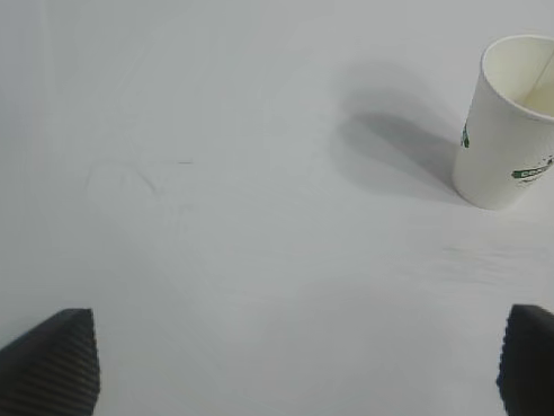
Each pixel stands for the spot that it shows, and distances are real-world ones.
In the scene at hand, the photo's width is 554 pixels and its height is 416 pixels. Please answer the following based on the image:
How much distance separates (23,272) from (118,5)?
321 mm

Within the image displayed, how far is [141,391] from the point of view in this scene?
0.36 meters

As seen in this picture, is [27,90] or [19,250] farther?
[27,90]

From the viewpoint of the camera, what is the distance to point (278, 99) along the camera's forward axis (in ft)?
1.77

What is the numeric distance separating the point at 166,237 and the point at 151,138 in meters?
0.10

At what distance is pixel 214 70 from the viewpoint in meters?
0.56

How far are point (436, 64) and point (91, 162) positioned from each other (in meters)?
0.35

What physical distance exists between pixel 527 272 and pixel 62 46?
0.46 metres

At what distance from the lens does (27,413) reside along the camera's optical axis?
0.10 metres

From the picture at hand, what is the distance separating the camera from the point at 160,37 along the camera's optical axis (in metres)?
0.58

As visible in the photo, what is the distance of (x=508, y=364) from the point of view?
0.12m

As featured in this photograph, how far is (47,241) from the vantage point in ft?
1.40

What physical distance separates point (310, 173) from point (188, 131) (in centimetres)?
11.2

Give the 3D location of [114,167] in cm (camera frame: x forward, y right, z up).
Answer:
(47.4, -13.0, 3.2)

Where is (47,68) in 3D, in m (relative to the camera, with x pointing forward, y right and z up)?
(0.542, -0.207, 0.126)

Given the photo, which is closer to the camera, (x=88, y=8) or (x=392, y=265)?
(x=392, y=265)

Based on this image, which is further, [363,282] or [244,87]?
[244,87]

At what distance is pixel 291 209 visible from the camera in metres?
0.46

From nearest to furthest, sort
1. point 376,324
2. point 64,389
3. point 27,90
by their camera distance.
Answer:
point 64,389 < point 376,324 < point 27,90

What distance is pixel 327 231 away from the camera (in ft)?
1.47

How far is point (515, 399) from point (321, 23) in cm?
55.4

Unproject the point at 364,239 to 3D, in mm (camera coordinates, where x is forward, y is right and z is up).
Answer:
(445, 67, -24)

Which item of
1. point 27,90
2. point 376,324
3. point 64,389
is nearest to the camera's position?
point 64,389
